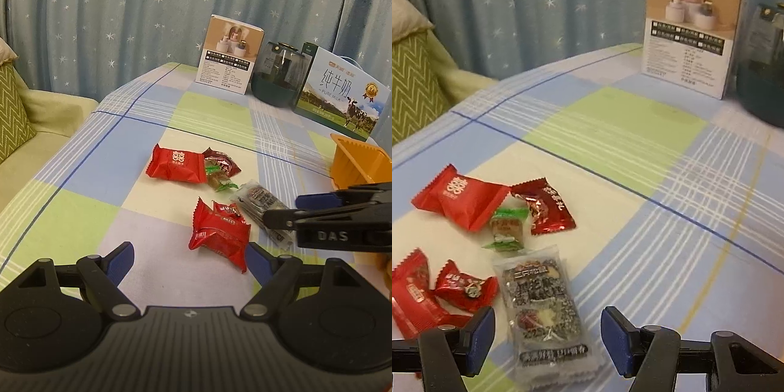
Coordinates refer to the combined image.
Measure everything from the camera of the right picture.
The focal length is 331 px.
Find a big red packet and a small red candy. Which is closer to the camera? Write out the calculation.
Big red packet: pixel (456, 201), depth ≈ 23.9 cm
Small red candy: pixel (465, 286), depth ≈ 19.5 cm
Compare the depths: 19.5 < 23.9
Closer to the camera: small red candy
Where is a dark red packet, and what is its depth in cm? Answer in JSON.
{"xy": [546, 210], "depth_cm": 24.3}
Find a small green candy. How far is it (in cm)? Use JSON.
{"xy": [507, 229], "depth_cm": 22.8}
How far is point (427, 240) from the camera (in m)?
0.242
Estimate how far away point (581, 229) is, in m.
0.242
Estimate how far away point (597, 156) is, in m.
0.303
